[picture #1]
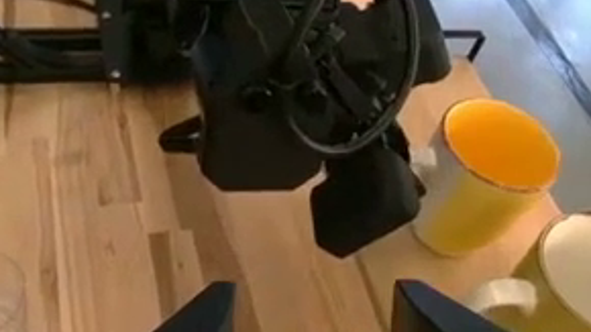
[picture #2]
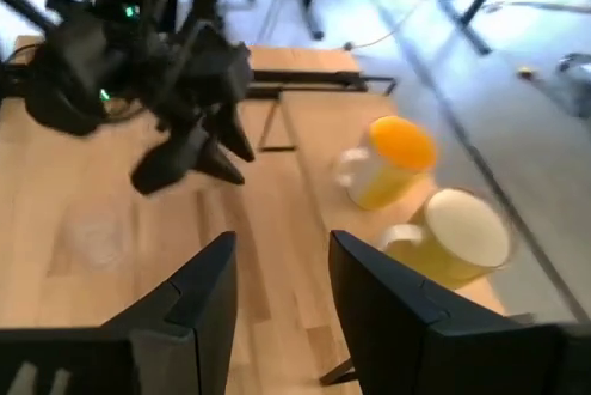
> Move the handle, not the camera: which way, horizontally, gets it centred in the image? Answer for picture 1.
left
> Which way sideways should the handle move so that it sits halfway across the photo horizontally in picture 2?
left
